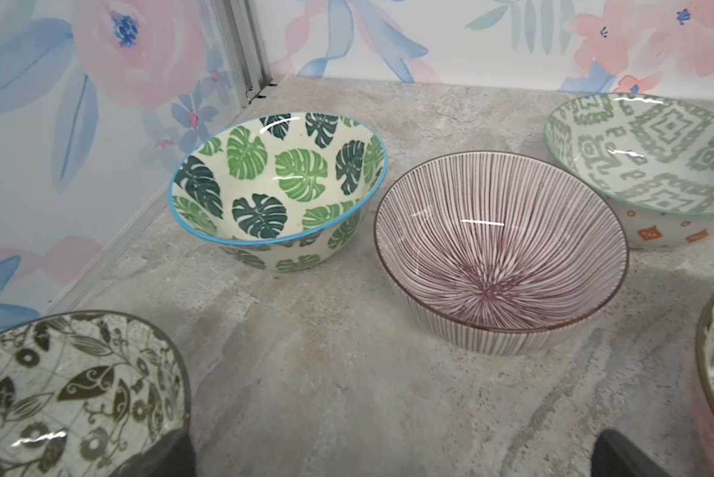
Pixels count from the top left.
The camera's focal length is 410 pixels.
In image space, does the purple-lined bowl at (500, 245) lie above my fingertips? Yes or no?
yes

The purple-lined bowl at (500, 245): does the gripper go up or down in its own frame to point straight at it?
down

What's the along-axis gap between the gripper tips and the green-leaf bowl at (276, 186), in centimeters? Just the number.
20

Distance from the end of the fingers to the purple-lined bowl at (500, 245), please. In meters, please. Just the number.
0.16

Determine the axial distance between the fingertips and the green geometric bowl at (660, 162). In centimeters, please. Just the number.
20

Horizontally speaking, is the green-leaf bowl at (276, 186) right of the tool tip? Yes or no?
no

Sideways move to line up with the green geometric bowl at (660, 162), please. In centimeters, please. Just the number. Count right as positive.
18

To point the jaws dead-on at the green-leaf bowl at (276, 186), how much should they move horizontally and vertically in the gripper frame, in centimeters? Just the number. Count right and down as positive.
[-8, 3]

